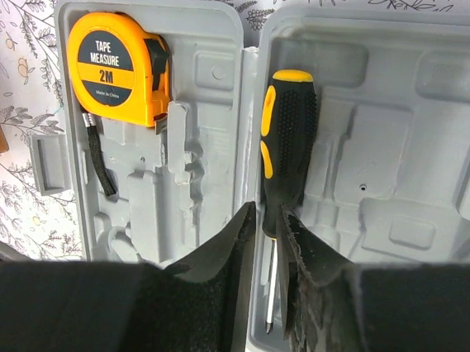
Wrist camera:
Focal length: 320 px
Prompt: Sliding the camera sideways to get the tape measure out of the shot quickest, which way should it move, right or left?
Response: Right

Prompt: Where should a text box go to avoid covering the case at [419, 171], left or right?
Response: Left

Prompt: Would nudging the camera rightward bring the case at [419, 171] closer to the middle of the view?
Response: Yes

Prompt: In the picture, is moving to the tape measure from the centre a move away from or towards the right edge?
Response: Away from

